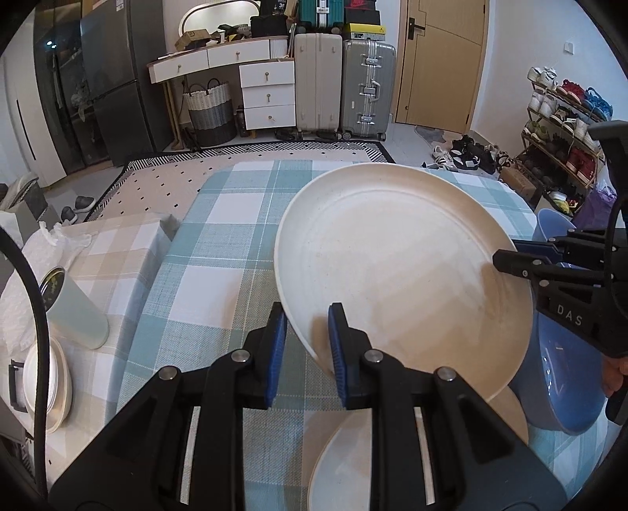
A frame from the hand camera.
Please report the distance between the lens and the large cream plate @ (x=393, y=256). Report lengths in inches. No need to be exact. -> 7 inches
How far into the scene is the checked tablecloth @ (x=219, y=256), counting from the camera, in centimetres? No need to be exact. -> 28 centimetres
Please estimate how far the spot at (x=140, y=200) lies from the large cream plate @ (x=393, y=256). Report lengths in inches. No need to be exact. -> 55 inches
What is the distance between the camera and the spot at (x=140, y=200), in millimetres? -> 1106 millimetres
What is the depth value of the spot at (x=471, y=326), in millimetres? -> 134 millimetres
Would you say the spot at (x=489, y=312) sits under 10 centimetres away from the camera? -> No
